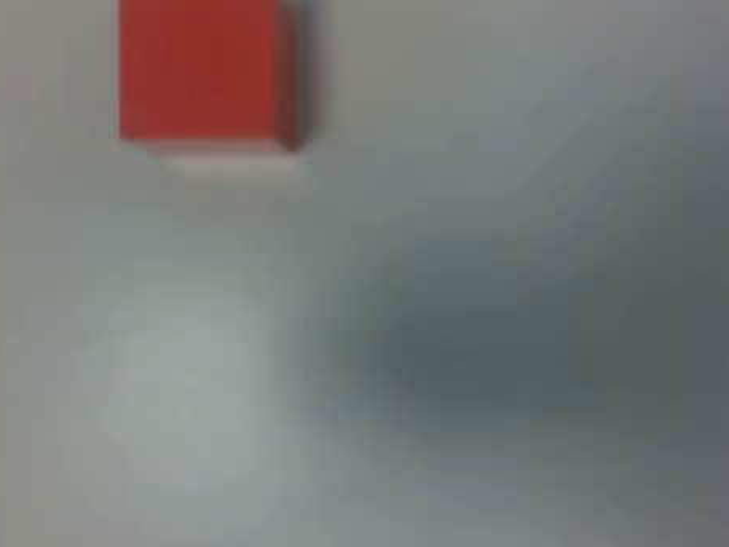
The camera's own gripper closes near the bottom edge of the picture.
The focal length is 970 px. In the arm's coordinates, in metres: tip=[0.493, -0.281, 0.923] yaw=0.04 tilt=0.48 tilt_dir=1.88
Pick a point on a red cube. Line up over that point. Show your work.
Red cube: pixel (208, 40)
Where the gripper would land: (380, 418)
Offset right in the picture: about -0.042 m
Offset up in the picture: about 0.098 m
Picture right, in the arm's axes = (cos(yaw), sin(yaw)) = (cos(0.04), sin(0.04)) = (0.999, 0.040)
Picture up, in the arm's axes = (-sin(yaw), cos(yaw)) = (-0.040, 0.999)
Move = offset right * picture right + offset up * picture up = -0.042 * (0.999, 0.040) + 0.098 * (-0.040, 0.999) = (-0.046, 0.096) m
Goal = tip + move = (0.493, -0.281) + (-0.046, 0.096) = (0.447, -0.185) m
Distance to move = sqrt((-0.046)^2 + 0.096^2) = 0.106 m
Lined up already (within 0.02 m)? 0.106 >= 0.02, so no
